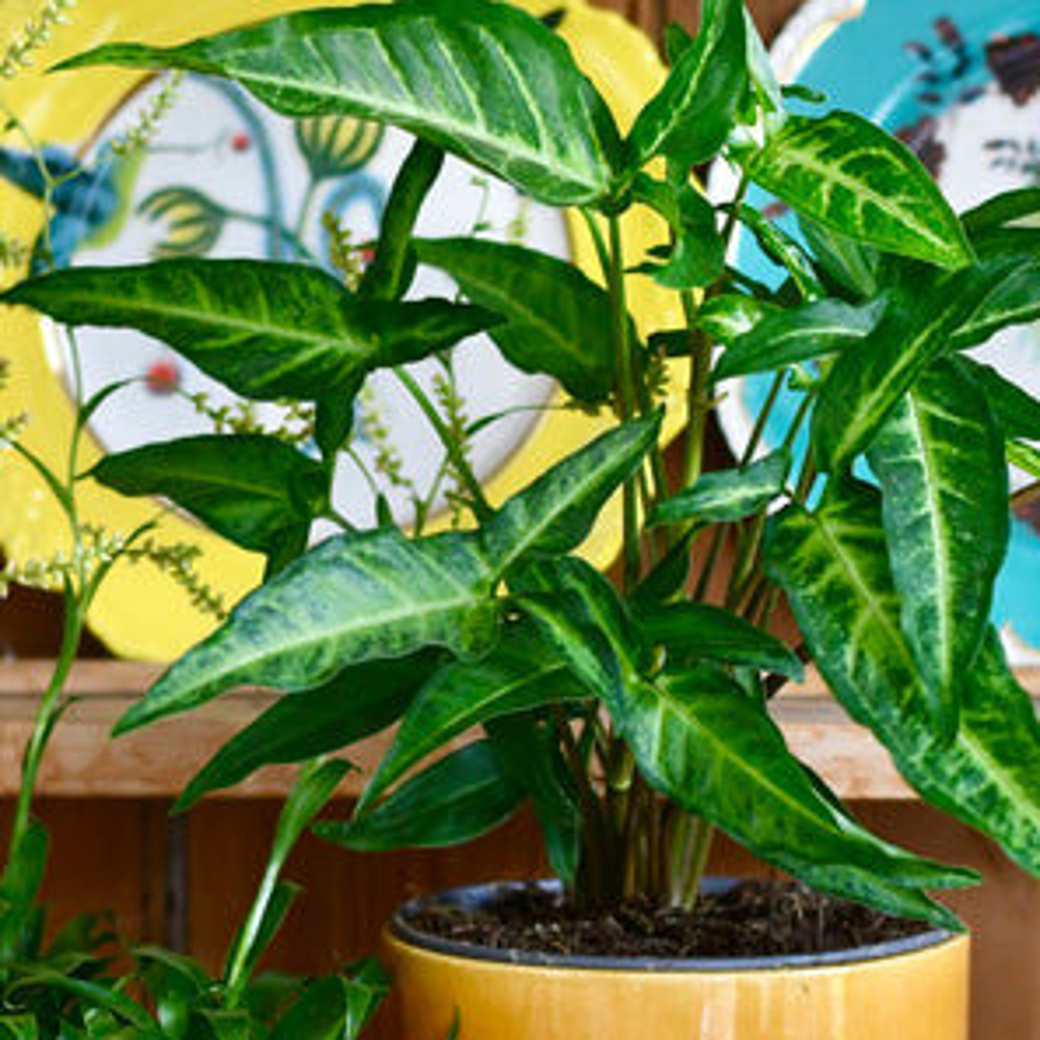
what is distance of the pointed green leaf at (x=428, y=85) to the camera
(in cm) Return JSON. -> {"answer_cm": 118.8}
